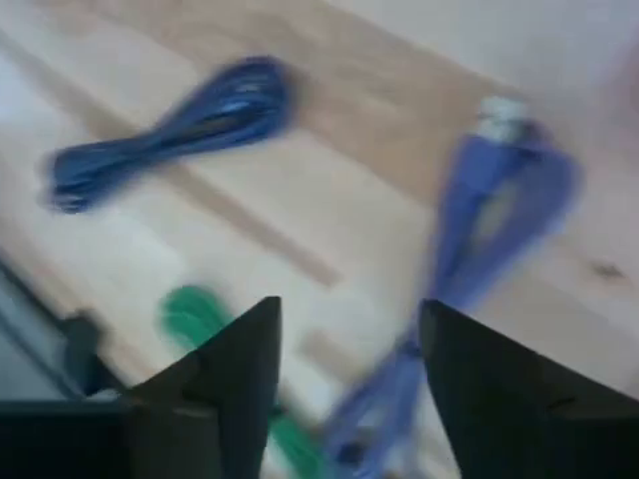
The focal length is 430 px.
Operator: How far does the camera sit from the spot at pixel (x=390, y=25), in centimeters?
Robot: 14.5
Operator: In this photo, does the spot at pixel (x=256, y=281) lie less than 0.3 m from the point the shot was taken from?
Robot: yes
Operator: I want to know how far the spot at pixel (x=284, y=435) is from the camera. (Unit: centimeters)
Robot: 21.4
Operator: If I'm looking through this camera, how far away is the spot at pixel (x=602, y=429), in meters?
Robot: 0.048
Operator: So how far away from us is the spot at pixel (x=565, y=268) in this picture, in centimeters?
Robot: 14.0
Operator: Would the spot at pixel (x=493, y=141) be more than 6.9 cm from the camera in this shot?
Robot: yes
